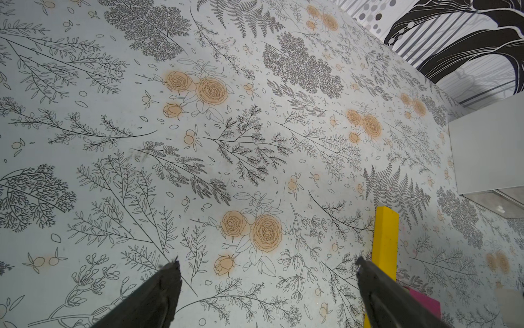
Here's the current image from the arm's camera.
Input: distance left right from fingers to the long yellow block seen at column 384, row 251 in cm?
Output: right by 16.4
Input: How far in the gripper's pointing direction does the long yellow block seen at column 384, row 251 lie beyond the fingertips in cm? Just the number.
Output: 11.0
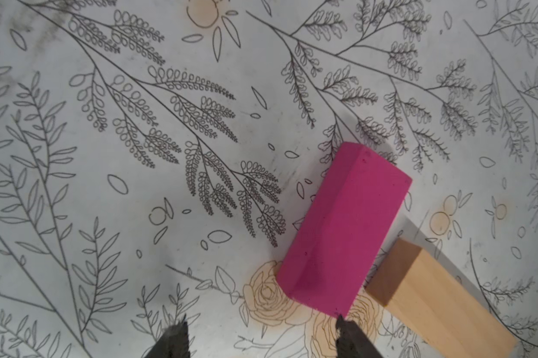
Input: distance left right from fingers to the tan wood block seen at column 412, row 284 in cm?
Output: right by 6.8
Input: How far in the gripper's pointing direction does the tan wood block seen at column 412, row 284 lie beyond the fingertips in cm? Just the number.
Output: 2.9
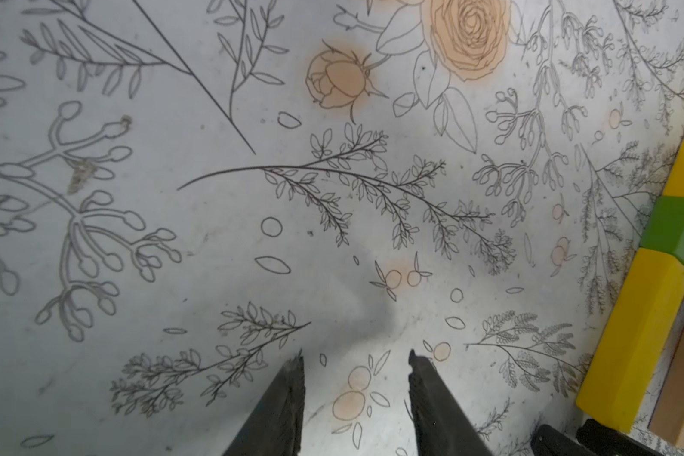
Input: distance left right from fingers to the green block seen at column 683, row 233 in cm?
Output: right by 17.4
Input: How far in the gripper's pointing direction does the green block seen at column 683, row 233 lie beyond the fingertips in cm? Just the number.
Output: 6.5
